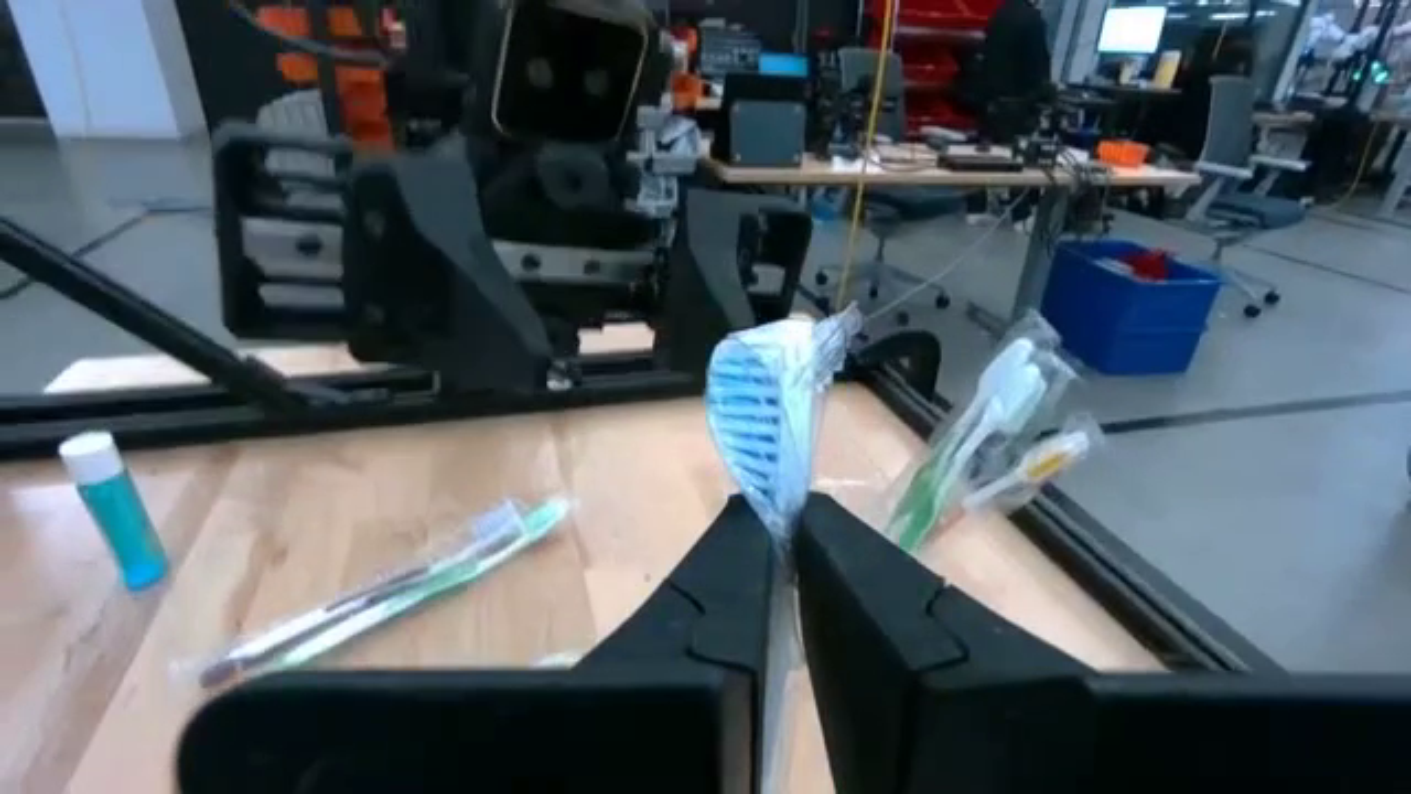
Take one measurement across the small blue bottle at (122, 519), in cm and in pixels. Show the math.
Real size ≈ 9.3 cm
Opposite edges: (81, 435), (153, 581)
Size in the image = √((153 - 81)² + (581 - 435)²) = 163 px
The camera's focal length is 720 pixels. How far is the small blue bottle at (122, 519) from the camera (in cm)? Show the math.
Depth = focal length × real size / size in the image = 720 × 9.3 / 163 = 41.1 cm
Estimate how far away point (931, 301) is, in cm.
338.3
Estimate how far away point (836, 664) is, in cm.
8.0
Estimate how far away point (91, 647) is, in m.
0.369
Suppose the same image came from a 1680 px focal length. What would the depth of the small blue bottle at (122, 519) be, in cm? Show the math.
Depth = focal length × real size / size in the image = 1680 × 9.3 / 163 = 95.9 cm
